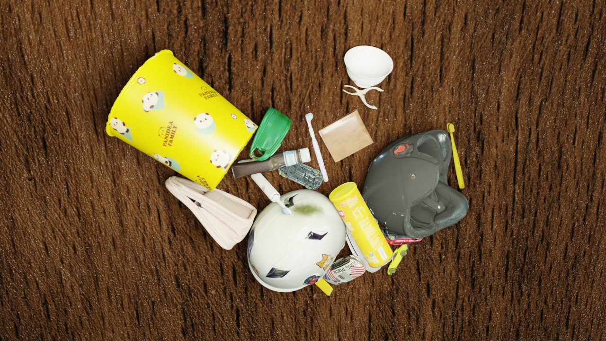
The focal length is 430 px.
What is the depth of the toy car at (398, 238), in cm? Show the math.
Opposite edges: (380, 228), (422, 239)
Physical span parallel to the image plane ≈ 11.9 cm
Span in pixels = √((422 − 380)² + (239 − 228)²) = 43 px
Distance = focal length × physical span ÷ span in pixels = 430 × 11.9 ÷ 43 = 119.0 cm
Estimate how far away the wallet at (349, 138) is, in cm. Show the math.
Opposite edges: (326, 147), (365, 125)
Physical span parallel to the image plane ≈ 11.5 cm
Span in pixels = √((365 − 326)² + (147 − 125)²) = 45 px
Distance = focal length × physical span ÷ span in pixels = 430 × 11.5 ÷ 45 = 109.9 cm
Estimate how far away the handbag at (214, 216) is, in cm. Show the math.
Opposite edges: (174, 176), (240, 242)
Physical span parallel to the image plane ≈ 22.9 cm
Span in pixels = √((240 − 174)² + (242 − 176)²) = 93 px
Distance = focal length × physical span ÷ span in pixels = 430 × 22.9 ÷ 93 = 105.9 cm
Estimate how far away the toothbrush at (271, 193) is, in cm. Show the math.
Opposite edges: (254, 173), (289, 214)
Physical span parallel to the image plane ≈ 13.1 cm
Span in pixels = √((289 − 254)² + (214 − 173)²) = 54 px
Distance = focal length × physical span ÷ span in pixels = 430 × 13.1 ÷ 54 = 104.3 cm
